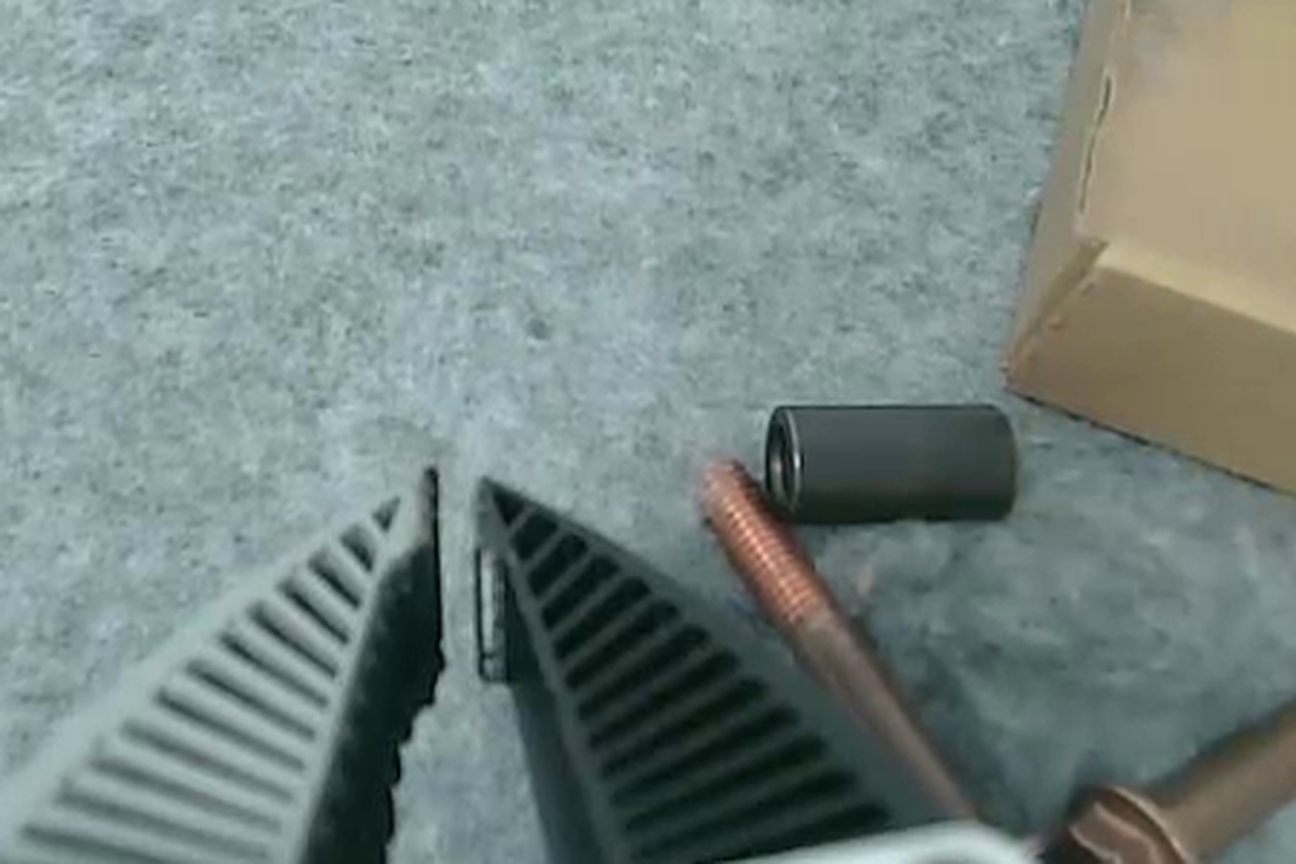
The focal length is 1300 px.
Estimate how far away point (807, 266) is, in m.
0.22
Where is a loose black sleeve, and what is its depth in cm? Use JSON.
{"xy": [894, 459], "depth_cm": 18.7}
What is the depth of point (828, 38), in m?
0.25
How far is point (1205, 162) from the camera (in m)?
0.24
